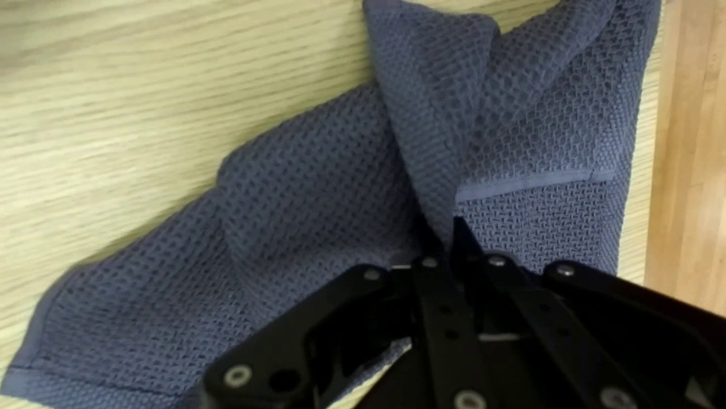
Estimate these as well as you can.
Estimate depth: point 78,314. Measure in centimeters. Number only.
17.0

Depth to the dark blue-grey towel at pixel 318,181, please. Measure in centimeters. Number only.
17.1

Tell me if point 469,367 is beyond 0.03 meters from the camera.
yep

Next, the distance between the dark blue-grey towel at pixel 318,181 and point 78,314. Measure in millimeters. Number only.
113

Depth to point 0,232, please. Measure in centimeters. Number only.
16.2

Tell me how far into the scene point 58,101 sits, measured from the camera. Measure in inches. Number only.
6.0

